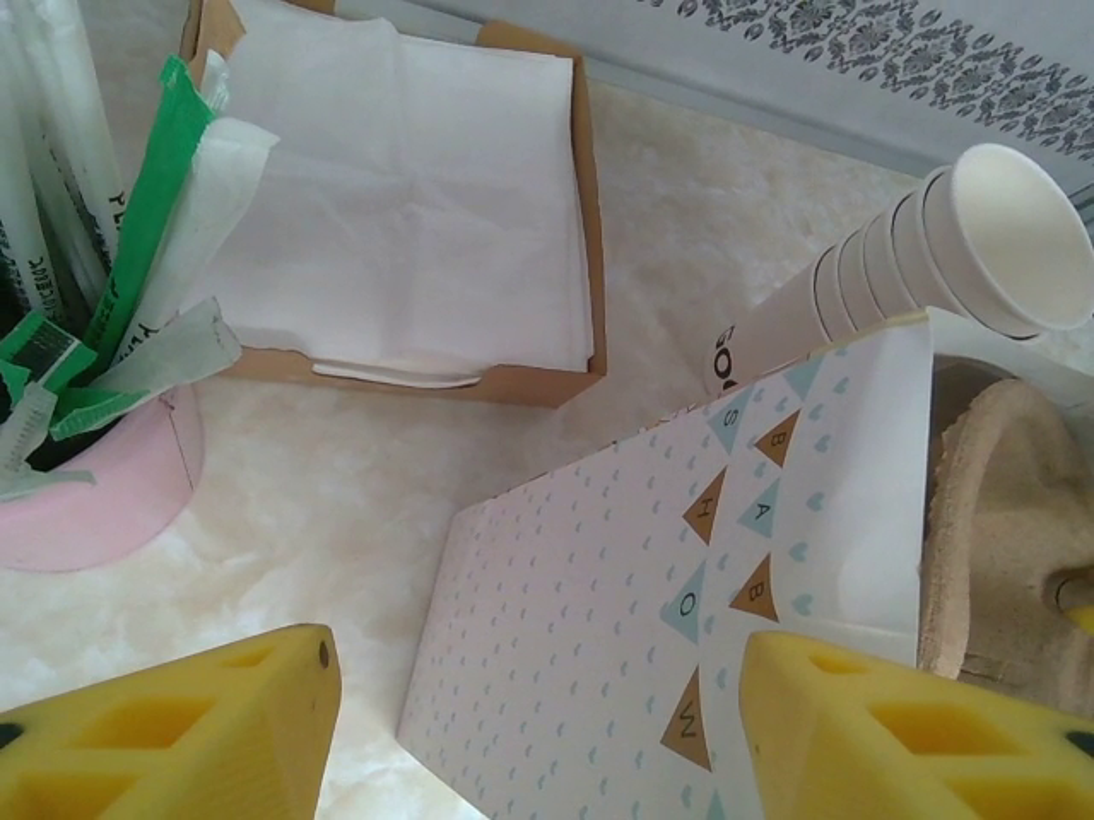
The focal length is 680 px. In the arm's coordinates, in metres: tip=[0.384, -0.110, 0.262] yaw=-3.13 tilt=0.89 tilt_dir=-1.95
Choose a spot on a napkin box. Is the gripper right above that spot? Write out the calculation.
Napkin box: pixel (411, 205)
Spot straight below the gripper: (312, 656)
Error right in the image ≈ 0.017 m
Error up in the image ≈ 0.215 m
Image right, in the arm's axes = (cos(yaw), sin(yaw)) = (cos(-3.13), sin(-3.13)) = (-1.000, -0.012)
Image up, in the arm's axes = (-sin(yaw), cos(yaw)) = (0.012, -1.000)
Move = error right * image right + error up * image up = 0.017 * (-1.000, -0.012) + 0.215 * (0.012, -1.000) = (-0.014, -0.215) m
New position = tip + move = (0.384, -0.110) + (-0.014, -0.215) = (0.370, -0.325) m
Distance to move = sqrt((-0.014)^2 + (-0.215)^2) = 0.215 m
Lined up (within 0.02 m)? 0.215 >= 0.02, so no
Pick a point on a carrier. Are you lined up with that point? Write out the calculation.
Carrier: pixel (1000, 513)
Spot straight below the gripper: (312, 656)
Error right in the image ≈ 0.122 m
Error up in the image ≈ 0.033 m
Image right, in the arm's axes = (cos(yaw), sin(yaw)) = (cos(-3.13), sin(-3.13)) = (-1.000, -0.012)
Image up, in the arm's axes = (-sin(yaw), cos(yaw)) = (0.012, -1.000)
Move = error right * image right + error up * image up = 0.122 * (-1.000, -0.012) + 0.033 * (0.012, -1.000) = (-0.122, -0.034) m
New position = tip + move = (0.384, -0.110) + (-0.122, -0.034) = (0.262, -0.144) m
Distance to move = sqrt((-0.122)^2 + (-0.034)^2) = 0.127 m
Lined up (within 0.02 m)? 0.127 >= 0.02, so no
